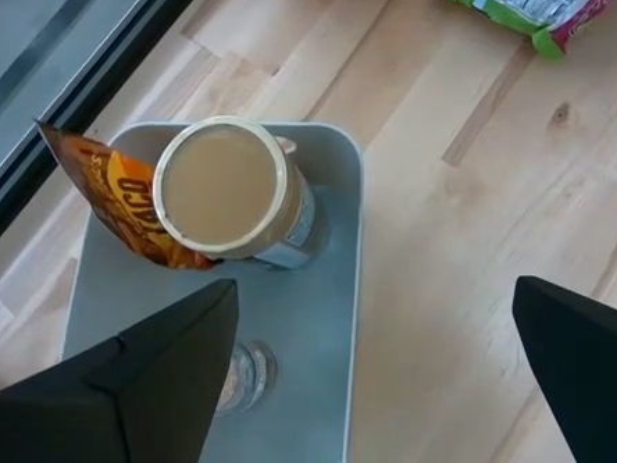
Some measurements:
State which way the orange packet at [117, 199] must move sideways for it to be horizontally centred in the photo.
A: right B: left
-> A
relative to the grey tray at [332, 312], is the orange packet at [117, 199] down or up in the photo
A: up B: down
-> A
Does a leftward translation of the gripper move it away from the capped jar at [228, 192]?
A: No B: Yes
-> A
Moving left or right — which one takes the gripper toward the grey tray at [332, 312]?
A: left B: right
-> A
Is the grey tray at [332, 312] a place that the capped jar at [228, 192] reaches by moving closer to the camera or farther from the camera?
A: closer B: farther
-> B
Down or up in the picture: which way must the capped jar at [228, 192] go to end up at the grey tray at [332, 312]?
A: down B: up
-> A
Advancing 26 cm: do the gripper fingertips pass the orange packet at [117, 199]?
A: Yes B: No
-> A
